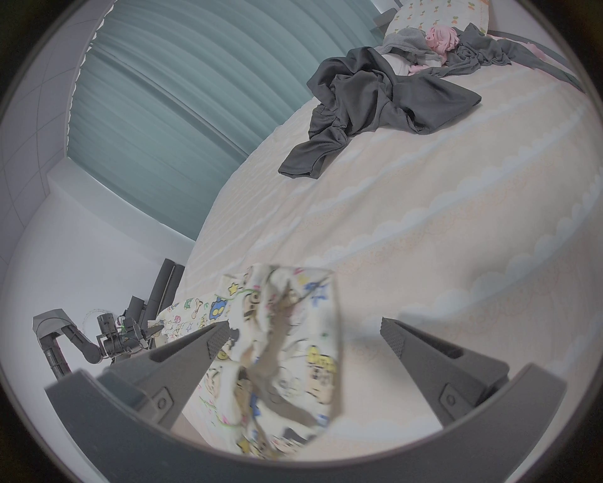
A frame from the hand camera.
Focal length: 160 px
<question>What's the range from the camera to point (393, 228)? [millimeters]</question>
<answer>133 millimeters.</answer>
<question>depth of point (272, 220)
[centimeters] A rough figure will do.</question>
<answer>30 centimeters.</answer>
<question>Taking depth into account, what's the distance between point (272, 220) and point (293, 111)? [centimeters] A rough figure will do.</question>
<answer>130 centimeters.</answer>
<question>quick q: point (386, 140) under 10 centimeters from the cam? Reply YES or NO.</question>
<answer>NO.</answer>
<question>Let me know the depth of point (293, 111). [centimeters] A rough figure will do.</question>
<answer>110 centimeters.</answer>
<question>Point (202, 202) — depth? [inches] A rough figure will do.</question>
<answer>70 inches.</answer>
